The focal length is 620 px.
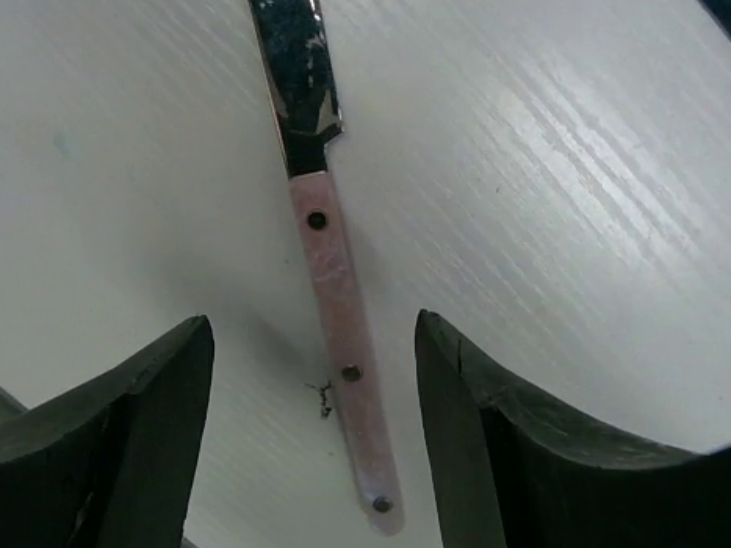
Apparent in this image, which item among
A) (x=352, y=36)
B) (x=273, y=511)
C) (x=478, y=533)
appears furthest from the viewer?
(x=273, y=511)

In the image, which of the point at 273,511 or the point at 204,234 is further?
the point at 273,511

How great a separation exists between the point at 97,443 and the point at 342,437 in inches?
4.75

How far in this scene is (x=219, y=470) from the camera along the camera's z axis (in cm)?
19.7

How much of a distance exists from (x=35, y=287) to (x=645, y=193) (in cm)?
17.4

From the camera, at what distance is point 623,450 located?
7.1 centimetres

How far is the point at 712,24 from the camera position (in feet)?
0.506

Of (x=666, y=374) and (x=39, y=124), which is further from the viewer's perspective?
(x=666, y=374)

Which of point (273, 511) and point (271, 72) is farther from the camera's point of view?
point (273, 511)

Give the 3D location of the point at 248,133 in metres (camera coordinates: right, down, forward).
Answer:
(-0.031, -0.037, 0.162)

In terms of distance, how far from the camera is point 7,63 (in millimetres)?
155

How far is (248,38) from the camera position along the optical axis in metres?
0.154

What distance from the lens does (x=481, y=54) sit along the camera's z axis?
15.6cm

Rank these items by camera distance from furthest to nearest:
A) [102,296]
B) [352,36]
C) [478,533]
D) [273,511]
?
[273,511] > [102,296] > [352,36] > [478,533]

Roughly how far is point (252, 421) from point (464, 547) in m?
0.103

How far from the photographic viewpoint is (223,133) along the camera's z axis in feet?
0.532

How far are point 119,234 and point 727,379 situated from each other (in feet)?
0.595

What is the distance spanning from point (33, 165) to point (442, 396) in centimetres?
12.7

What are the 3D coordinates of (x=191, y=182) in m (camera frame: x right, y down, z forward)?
(-0.048, -0.025, 0.166)

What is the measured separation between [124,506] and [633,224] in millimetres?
144

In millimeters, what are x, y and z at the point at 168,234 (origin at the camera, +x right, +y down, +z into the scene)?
(-56, -11, 171)

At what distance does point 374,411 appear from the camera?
0.190 m

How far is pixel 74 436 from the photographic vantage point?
0.077 metres
